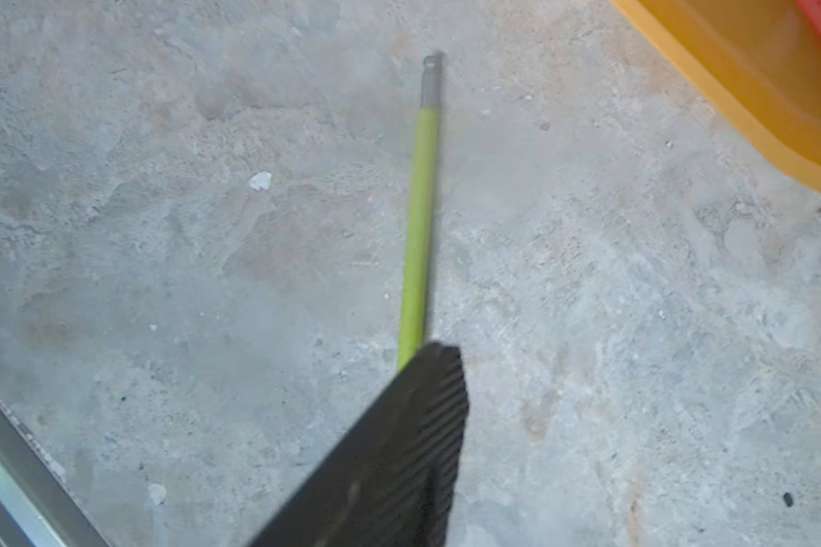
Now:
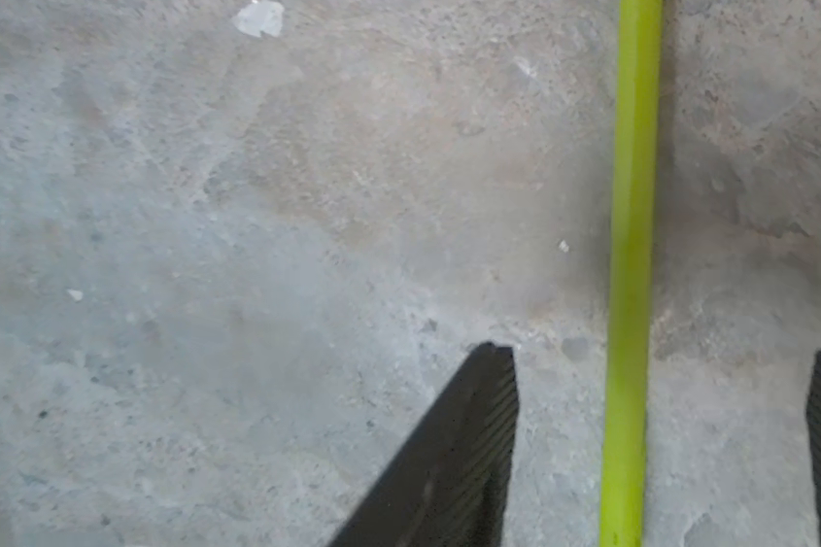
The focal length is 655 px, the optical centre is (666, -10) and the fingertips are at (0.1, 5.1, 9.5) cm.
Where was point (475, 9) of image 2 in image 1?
[355, 173]
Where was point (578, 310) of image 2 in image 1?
[391, 332]
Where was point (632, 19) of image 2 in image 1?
[419, 177]
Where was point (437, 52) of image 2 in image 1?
[336, 195]
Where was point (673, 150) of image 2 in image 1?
[439, 243]
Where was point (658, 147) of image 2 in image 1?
[432, 241]
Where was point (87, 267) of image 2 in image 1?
[161, 312]
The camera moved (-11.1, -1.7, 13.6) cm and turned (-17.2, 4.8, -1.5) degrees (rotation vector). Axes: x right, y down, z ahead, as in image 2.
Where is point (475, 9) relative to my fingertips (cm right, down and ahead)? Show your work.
In image 1: (355, 173)
Lens distortion: small
With the camera's turn undone = (355, 173) rotated by (17.2, -4.8, 1.5) degrees = (295, -34)
Parallax in x = 295 - 475 = -180 px
Pixels from centre = 295 - 666 = -371 px
Depth = (focal length · move right - pixels from centre · move ahead) / parallax = (655 · (-11.1) - (-371) · 13.6) / (-180) = (-7270.5 - (-5045.6)) / (-180) = -2224.9 / (-180) = 12.4 cm
Right of the camera = (x - centre x) · depth / focal length = (475 - 666) · 12.4 / 655 = -3.6 cm
Down from the camera = (y - centre y) · depth / focal length = (9 - (-10)) · 12.4 / 655 = 0.4 cm
From the fingertips = (right, down, depth) - fingertips = (-3.6, 0.4, 12.4) - (0.1, 5.1, 9.5) = (-3.7, -4.7, 2.9) cm
If I closed now, would that point be between the fingertips? no
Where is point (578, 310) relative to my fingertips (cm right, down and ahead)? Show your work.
In image 1: (391, 332)
Lens distortion: small
With the camera's turn undone = (391, 332) rotated by (17.2, -4.8, 1.5) degrees = (349, 110)
Parallax in x = 349 - 578 = -229 px
Pixels from centre = 349 - 666 = -317 px
Depth = (focal length · move right - pixels from centre · move ahead) / parallax = (655 · (-11.1) - (-317) · 13.6) / (-229) = (-7270.5 - (-4311.2)) / (-229) = -2959.3 / (-229) = 12.9 cm
Right of the camera ≈ -1.7 cm
Down from the camera ≈ 5.9 cm
From the fingertips = (right, down, depth) - fingertips = (-1.7, 5.9, 12.9) - (0.1, 5.1, 9.5) = (-1.8, 0.8, 3.4) cm
If I closed now, would that point be between the fingertips? no
